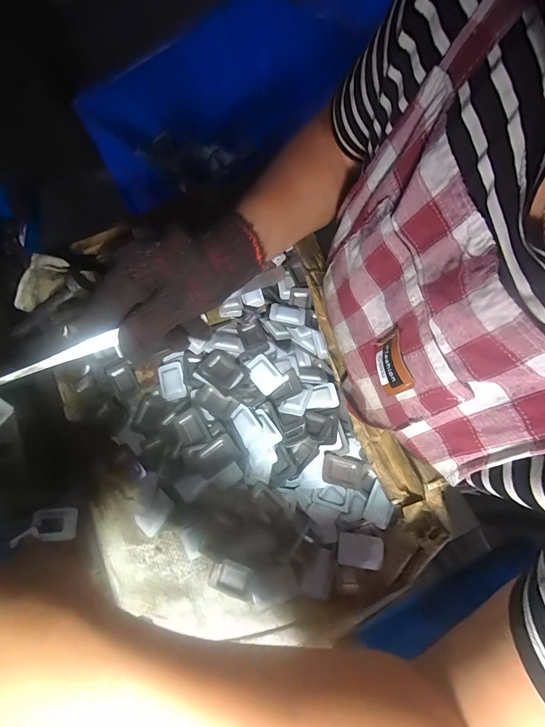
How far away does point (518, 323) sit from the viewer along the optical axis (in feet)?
0.55

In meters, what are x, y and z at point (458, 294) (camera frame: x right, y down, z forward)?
(0.108, -0.040, 0.193)

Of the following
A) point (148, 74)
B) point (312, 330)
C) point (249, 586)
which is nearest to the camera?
point (249, 586)

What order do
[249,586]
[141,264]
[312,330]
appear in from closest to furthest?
[141,264]
[249,586]
[312,330]

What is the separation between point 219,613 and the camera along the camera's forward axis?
0.27 meters

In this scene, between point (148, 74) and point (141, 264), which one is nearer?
point (141, 264)

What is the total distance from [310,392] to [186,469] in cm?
14.0

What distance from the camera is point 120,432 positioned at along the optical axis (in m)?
0.32

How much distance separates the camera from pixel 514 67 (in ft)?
0.57

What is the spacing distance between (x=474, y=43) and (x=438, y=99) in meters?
0.03

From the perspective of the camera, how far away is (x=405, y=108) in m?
0.23

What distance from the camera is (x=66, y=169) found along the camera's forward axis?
2.354ft

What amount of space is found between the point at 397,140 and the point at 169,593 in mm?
399

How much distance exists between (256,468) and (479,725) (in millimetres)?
198

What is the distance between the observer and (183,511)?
11.34 inches

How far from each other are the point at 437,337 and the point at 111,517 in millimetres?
308

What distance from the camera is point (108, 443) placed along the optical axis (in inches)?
12.44

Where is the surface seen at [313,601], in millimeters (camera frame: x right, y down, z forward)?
(35, 205, 271)

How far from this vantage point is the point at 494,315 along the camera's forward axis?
175mm

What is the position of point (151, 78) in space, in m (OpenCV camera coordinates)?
(-0.232, -0.544, 0.641)

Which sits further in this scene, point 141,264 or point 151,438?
point 151,438

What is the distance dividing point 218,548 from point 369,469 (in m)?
0.16

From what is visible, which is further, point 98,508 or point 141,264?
point 98,508
